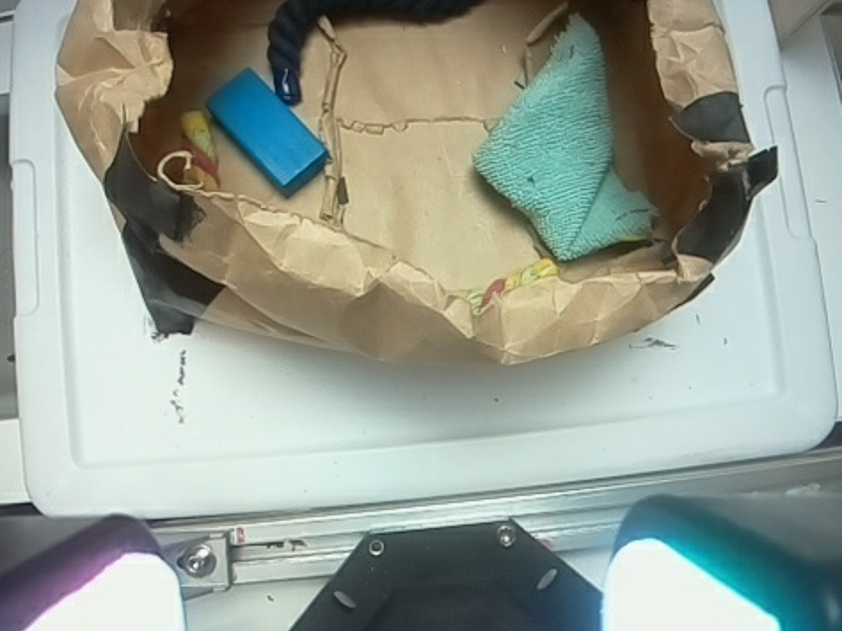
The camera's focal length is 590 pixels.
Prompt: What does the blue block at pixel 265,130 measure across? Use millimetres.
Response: Approx. 31 mm

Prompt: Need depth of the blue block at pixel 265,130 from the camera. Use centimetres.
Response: Approx. 29.2 cm

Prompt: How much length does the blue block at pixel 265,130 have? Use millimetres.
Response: Approx. 66 mm

